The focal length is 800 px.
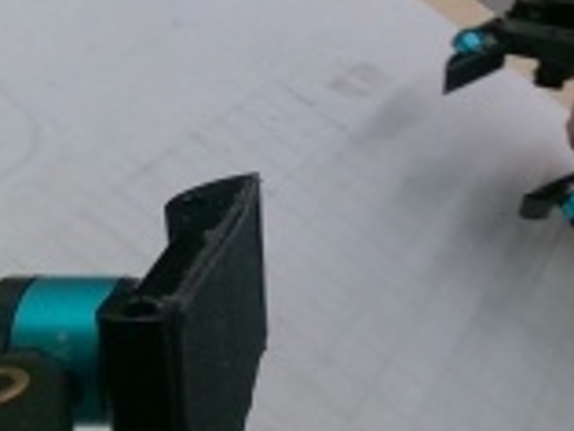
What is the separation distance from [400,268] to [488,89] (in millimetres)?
213

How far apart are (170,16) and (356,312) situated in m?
0.211

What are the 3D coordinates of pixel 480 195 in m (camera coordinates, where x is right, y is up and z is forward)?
(0.118, 0.012, 0.471)

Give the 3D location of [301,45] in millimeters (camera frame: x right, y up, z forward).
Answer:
(11, 107, 499)

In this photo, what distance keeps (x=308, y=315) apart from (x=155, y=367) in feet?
0.946

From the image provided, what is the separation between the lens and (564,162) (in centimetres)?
53.4

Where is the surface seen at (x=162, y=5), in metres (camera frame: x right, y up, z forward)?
(-0.070, 0.122, 0.470)

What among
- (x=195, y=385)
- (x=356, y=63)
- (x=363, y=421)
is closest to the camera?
(x=195, y=385)

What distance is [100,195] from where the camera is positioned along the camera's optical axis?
359 mm

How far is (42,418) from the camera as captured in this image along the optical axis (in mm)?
66

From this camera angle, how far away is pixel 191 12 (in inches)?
18.76

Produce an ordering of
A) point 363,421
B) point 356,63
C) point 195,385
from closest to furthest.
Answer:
point 195,385 < point 363,421 < point 356,63

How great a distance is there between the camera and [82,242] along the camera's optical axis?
1.113 feet

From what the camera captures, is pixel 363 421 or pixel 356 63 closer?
pixel 363 421

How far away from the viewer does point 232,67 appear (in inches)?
17.96

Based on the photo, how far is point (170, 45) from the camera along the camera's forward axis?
0.448 meters

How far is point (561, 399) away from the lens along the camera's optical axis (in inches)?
15.17

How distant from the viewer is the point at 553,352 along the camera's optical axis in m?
0.405

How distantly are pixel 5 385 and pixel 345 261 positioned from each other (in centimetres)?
32.5

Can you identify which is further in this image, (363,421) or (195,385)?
(363,421)

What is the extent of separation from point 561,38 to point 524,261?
0.128m

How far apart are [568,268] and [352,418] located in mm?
195
